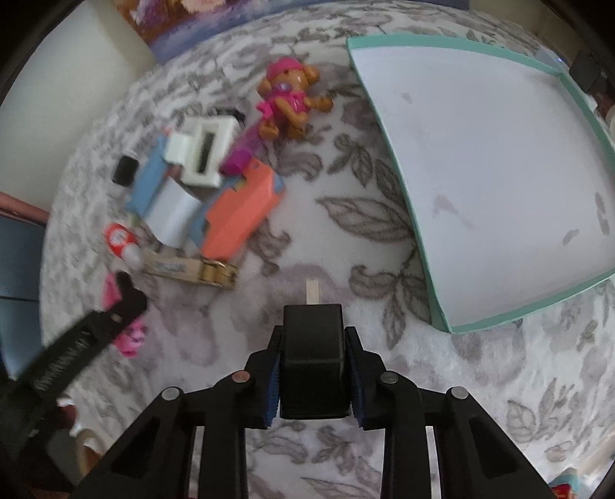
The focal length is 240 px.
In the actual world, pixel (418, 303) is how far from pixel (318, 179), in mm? 105 mm.
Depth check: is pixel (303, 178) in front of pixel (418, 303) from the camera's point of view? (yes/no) No.
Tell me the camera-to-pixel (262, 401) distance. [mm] 67 mm.
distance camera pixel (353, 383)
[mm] 81 mm.
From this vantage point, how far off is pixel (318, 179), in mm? 155 mm.
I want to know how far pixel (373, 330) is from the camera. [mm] 135 mm.
